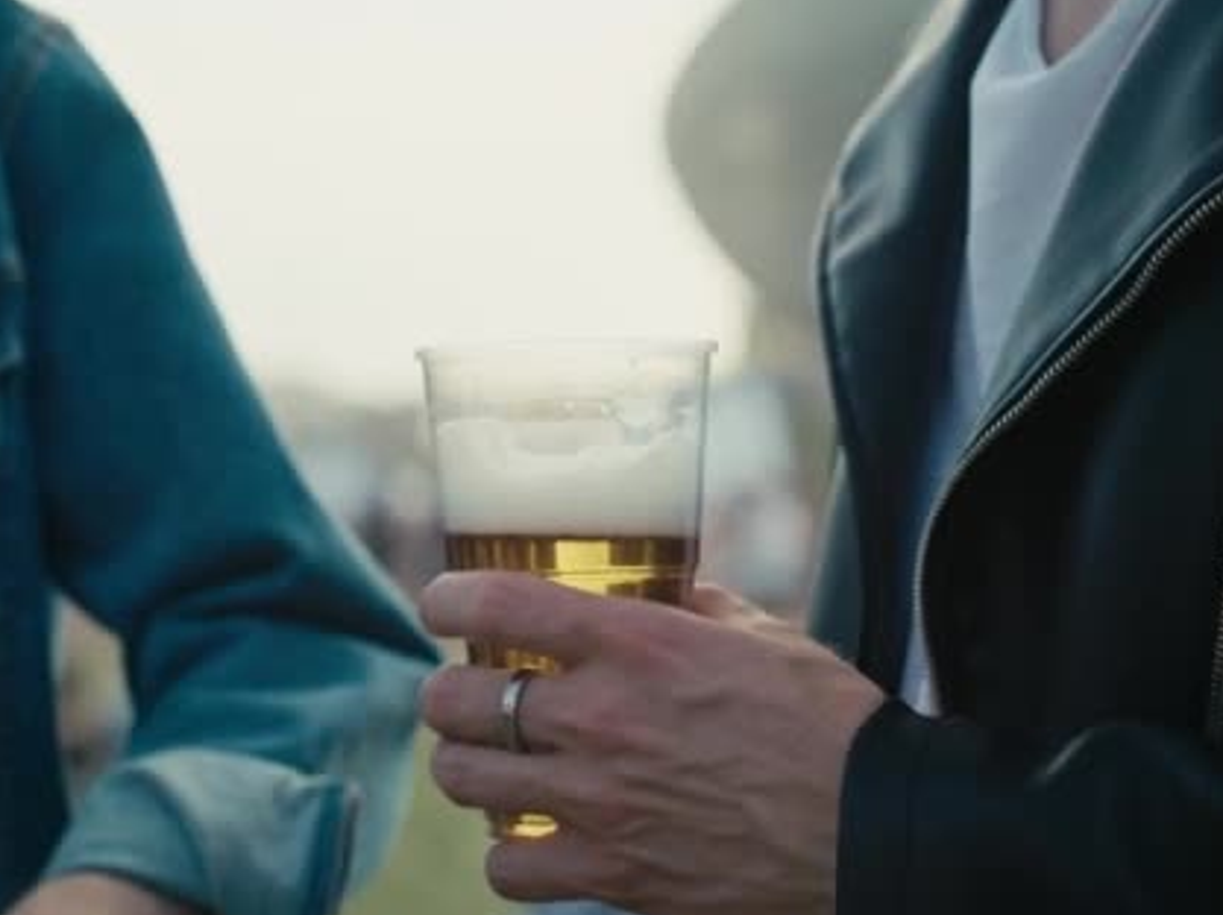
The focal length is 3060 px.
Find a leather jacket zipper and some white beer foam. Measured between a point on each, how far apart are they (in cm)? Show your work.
Leather jacket zipper: at (1130, 306), depth ≈ 95.6 cm
White beer foam: at (567, 479), depth ≈ 94.9 cm
Gap across the image ≈ 18.4 cm
Depth gap = 95.6 - 94.9 = 0.7 cm
Total distance = √(gap across the image² + depth gap²) = √(18.4² + 0.7²) = 18.4 cm
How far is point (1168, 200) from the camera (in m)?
0.949
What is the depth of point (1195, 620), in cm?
93.0
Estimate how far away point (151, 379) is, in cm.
113.1
